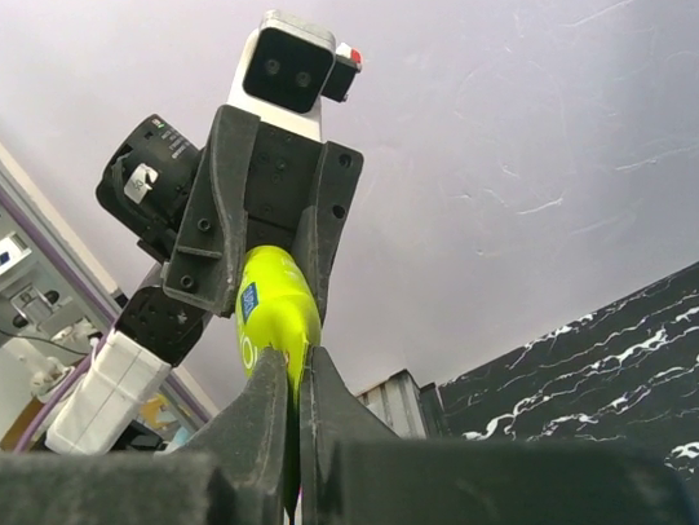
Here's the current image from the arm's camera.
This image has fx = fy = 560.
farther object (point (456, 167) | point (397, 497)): point (456, 167)
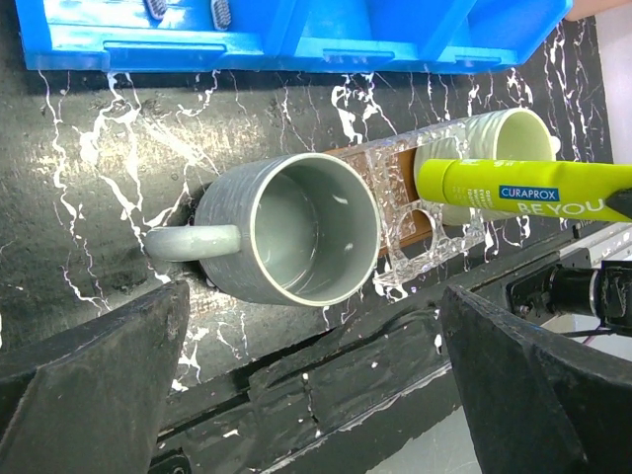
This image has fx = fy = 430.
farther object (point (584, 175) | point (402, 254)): point (402, 254)
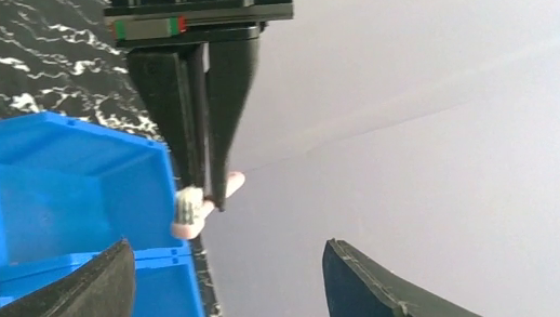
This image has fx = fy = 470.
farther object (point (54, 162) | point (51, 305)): point (54, 162)
